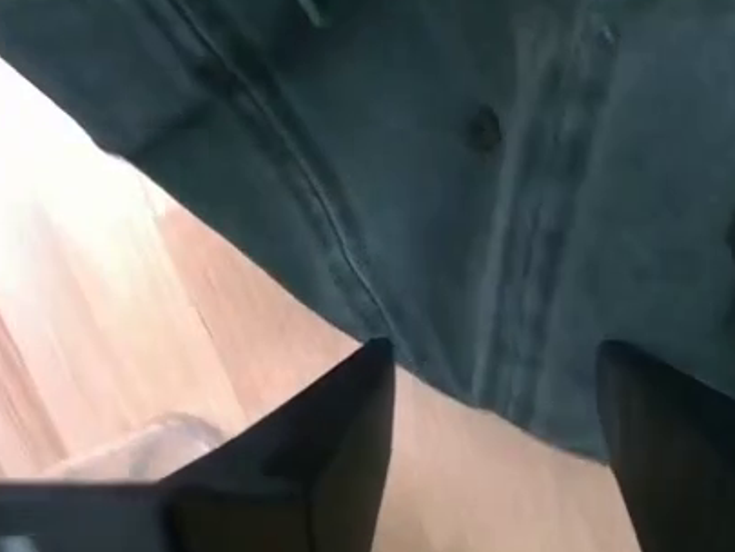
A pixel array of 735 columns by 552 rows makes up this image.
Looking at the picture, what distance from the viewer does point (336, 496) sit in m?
0.069

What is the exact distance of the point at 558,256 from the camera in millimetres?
112

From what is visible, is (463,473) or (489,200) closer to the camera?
(489,200)

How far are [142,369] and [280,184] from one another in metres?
0.103

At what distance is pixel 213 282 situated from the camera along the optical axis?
18.5 centimetres

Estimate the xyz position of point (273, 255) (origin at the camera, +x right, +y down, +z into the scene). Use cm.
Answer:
(-2.2, -0.5, 14.7)

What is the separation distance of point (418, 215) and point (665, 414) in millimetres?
70

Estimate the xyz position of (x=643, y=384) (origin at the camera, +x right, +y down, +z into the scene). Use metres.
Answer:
(0.040, 0.016, 0.081)

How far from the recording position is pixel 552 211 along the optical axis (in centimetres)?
11.0

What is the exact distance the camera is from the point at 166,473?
0.214m

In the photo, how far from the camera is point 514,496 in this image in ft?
0.502

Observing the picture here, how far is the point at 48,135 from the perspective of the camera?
0.204 m

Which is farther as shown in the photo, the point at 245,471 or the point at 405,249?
the point at 405,249

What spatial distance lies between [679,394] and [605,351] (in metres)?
0.022

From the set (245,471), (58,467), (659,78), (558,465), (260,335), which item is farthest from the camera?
(58,467)

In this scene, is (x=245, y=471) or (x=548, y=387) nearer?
(x=245, y=471)

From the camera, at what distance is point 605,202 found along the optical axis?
0.104 meters

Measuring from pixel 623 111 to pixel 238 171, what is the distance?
3.43 inches

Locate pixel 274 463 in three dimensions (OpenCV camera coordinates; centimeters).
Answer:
(-1.0, 2.0, 6.4)

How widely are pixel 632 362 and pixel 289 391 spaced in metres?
0.114

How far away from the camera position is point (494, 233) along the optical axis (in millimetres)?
118

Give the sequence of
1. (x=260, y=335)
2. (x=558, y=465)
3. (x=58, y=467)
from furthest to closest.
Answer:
(x=58, y=467) → (x=260, y=335) → (x=558, y=465)
